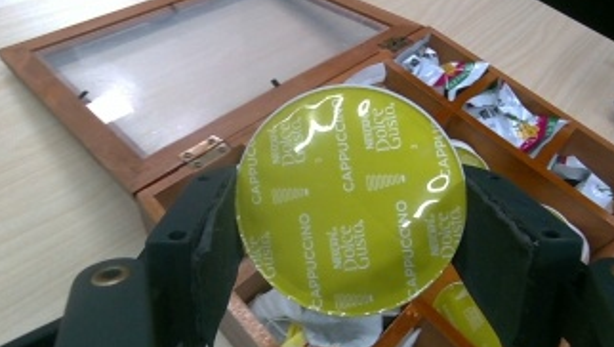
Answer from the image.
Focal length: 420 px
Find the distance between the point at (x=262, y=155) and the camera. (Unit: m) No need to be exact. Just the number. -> 0.09
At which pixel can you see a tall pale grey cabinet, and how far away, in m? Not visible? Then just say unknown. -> unknown
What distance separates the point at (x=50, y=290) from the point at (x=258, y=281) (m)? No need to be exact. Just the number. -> 0.12
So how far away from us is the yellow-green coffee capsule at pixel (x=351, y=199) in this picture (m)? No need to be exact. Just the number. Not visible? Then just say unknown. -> 0.09
